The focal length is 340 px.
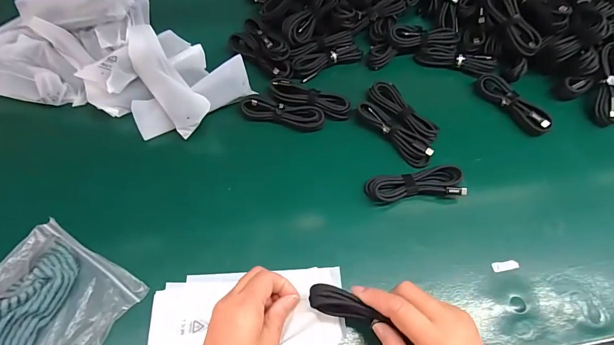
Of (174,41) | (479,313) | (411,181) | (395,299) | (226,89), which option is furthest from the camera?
(174,41)

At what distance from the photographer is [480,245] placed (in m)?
0.389

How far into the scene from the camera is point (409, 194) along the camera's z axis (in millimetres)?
403

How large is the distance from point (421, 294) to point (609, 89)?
41.3 centimetres

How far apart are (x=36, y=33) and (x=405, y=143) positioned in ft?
1.721

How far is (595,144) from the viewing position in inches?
18.00

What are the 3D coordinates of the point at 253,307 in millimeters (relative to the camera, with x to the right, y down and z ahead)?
(-43, 110, 278)

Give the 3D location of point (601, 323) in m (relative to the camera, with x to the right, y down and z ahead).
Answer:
(0.300, 0.155, 0.350)

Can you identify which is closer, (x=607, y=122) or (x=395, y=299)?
(x=395, y=299)

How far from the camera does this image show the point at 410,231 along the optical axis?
42.3 cm

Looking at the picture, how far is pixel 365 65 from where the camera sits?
52.4cm

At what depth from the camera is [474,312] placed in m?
0.352

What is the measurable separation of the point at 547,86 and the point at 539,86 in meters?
0.011

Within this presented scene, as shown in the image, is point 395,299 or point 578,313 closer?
point 395,299

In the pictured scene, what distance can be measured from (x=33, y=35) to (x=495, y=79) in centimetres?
64.7

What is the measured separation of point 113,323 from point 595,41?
2.169ft

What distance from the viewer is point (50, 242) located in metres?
0.356

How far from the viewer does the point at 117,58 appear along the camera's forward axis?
16.93 inches

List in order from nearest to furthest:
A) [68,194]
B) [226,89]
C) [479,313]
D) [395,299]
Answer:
1. [395,299]
2. [479,313]
3. [226,89]
4. [68,194]

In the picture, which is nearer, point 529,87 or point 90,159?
point 529,87

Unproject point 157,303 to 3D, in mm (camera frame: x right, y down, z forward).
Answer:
(-148, 130, 341)

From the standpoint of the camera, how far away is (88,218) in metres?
0.709

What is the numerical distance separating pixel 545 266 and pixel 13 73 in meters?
0.693
